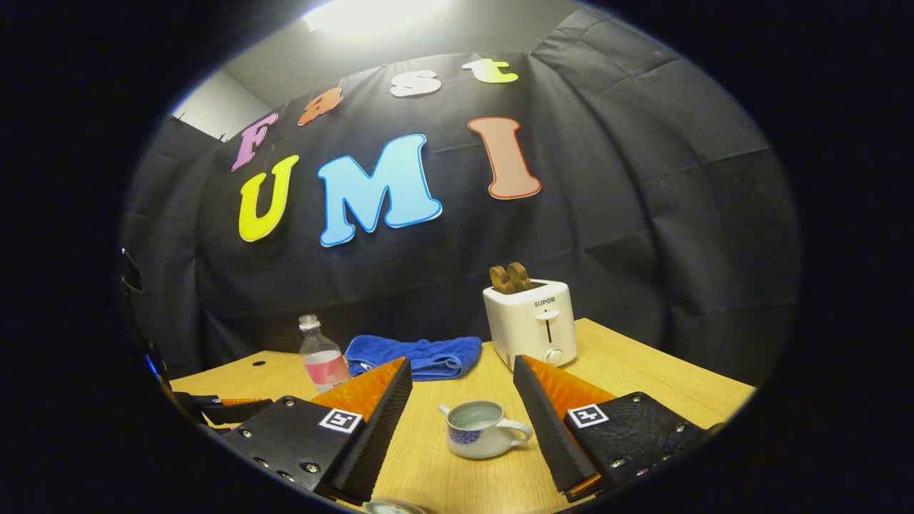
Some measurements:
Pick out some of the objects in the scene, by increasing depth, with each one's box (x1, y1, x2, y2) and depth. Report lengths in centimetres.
- clear plastic bottle: [299, 314, 351, 393]; 22.9 cm
- white toaster: [483, 279, 577, 371]; 33.1 cm
- blue towel: [344, 335, 481, 381]; 41.3 cm
- colorful letter sign: [317, 134, 443, 247]; 56.1 cm
- colorful letter sign: [468, 117, 541, 199]; 59.6 cm

